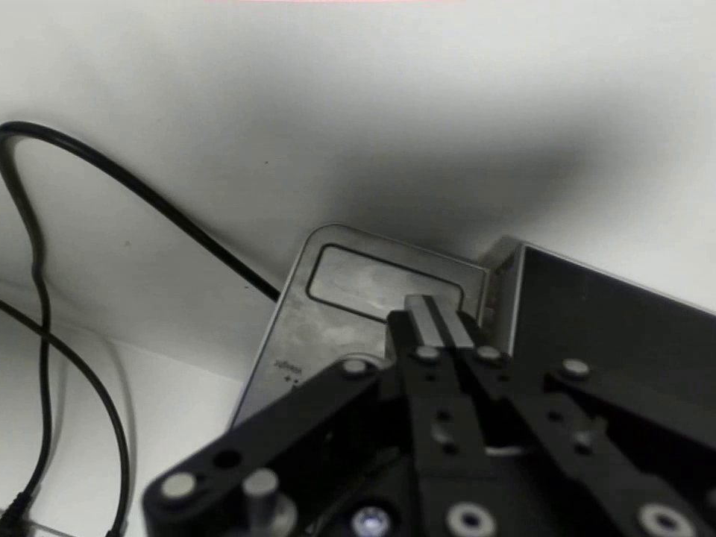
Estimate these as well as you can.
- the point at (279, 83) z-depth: 0.187 m
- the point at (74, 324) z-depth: 0.487 m
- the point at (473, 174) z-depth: 0.201 m
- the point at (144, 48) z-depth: 0.188 m
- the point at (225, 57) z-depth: 0.183 m
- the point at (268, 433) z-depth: 0.097 m
